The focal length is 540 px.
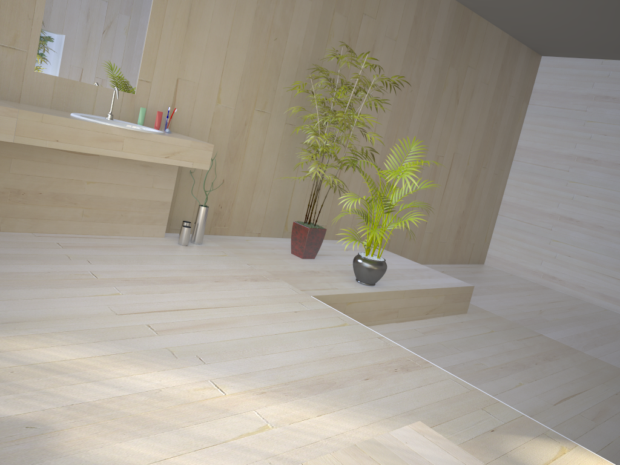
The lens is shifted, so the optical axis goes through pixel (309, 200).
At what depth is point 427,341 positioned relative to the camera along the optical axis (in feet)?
12.7

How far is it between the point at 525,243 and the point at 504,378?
4.26 m

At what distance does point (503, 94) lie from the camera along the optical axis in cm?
697

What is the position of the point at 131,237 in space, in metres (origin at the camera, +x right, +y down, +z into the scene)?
(-1.26, 0.26, 3.80)

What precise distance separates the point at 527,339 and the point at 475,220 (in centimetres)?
297

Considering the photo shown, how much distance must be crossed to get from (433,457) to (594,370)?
3.08 meters

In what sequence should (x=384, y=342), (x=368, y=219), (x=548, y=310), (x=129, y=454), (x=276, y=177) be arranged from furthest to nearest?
(x=548, y=310) > (x=276, y=177) > (x=368, y=219) > (x=384, y=342) > (x=129, y=454)

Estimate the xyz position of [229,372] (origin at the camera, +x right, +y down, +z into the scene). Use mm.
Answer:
(-320, 685, 2138)

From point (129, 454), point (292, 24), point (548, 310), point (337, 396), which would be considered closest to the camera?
point (129, 454)

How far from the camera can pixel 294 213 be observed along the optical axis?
5.00 m

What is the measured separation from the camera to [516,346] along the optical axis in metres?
4.25

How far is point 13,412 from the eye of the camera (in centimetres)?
158

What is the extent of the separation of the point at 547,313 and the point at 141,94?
14.9ft

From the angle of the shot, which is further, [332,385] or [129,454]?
[332,385]

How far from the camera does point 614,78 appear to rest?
22.1ft

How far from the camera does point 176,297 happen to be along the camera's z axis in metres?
2.82

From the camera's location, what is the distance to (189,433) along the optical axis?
167cm

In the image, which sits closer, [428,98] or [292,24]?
[292,24]

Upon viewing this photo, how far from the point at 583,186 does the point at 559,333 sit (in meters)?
2.72

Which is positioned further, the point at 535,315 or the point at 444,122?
the point at 444,122

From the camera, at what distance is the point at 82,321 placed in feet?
7.50

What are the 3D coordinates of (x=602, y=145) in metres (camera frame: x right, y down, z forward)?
(3.69, -0.70, 6.77)

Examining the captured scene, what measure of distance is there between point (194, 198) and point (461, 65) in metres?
3.64
